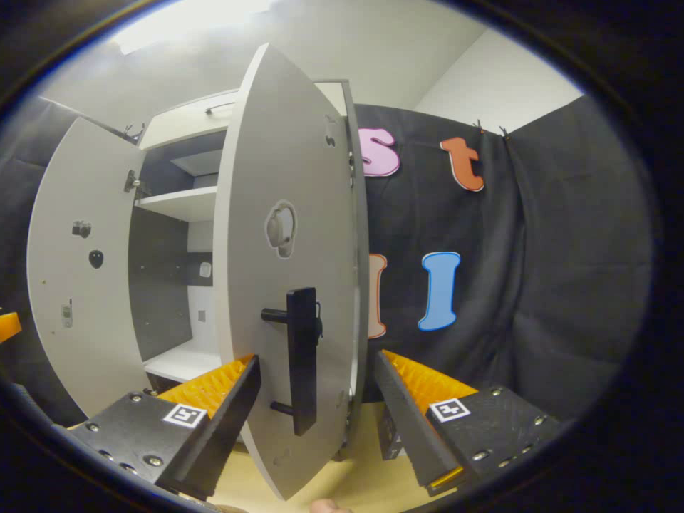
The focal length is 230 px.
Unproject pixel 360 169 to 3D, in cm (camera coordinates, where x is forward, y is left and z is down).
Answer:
(38.4, -3.8, -17.9)

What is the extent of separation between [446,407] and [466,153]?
3.267ft

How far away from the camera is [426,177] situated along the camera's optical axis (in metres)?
0.743

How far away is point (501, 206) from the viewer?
2.406 ft

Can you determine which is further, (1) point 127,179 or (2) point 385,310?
(2) point 385,310

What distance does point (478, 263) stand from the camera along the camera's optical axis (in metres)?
0.749

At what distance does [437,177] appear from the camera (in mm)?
743

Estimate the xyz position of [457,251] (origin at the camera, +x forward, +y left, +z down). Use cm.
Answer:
(74.8, -41.9, -2.0)

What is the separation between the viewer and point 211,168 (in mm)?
567

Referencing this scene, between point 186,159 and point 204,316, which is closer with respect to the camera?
point 186,159

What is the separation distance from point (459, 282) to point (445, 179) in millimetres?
427

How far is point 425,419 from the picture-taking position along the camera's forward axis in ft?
0.222

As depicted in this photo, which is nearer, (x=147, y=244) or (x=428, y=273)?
(x=147, y=244)

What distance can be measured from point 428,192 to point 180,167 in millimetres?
825

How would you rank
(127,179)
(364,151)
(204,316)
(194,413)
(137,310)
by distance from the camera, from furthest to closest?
(364,151)
(204,316)
(137,310)
(127,179)
(194,413)

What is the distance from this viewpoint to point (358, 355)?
37.1 centimetres

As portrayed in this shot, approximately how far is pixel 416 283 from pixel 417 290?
0.087 feet

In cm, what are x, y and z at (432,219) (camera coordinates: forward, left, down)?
(74.4, -32.2, -14.8)

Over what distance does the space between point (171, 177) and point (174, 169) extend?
34 mm

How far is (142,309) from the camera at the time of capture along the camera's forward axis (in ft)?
1.259

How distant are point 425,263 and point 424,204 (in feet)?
0.750

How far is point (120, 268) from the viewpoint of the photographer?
30.6cm

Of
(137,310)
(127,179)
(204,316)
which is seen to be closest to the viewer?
(127,179)
